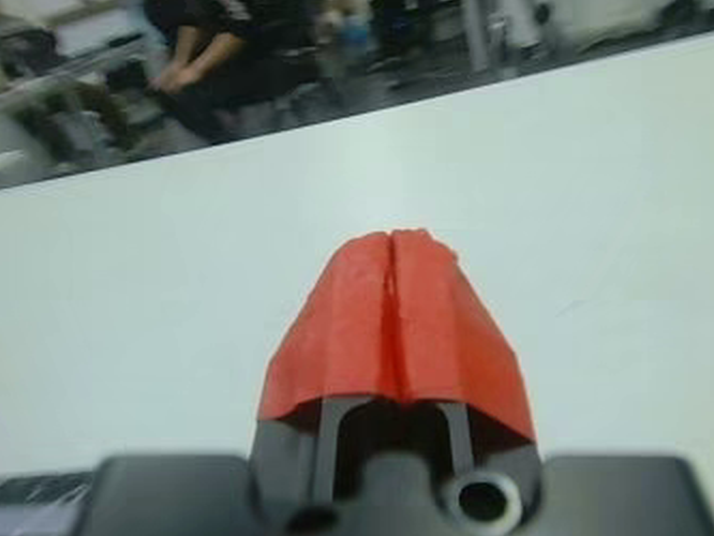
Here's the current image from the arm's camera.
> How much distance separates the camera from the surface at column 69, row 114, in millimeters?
2635
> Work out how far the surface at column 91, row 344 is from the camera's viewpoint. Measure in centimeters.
39.0
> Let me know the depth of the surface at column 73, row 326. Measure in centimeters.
42.2
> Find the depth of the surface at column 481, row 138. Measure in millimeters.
508
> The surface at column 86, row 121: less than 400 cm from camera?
yep
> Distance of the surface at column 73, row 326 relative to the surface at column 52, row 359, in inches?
1.5
